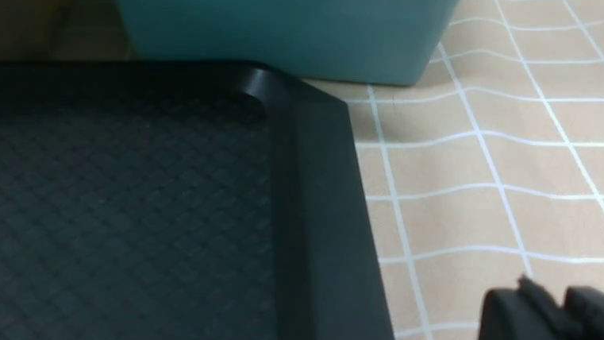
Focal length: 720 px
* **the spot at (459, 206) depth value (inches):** 13.6
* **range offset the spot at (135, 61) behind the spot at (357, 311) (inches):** 6.0
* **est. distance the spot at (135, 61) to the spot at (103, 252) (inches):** 5.4
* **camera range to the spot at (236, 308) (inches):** 11.5
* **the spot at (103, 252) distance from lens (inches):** 12.3
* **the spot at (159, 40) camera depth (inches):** 16.0
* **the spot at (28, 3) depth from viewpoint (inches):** 14.8
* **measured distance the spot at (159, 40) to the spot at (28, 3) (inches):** 2.9
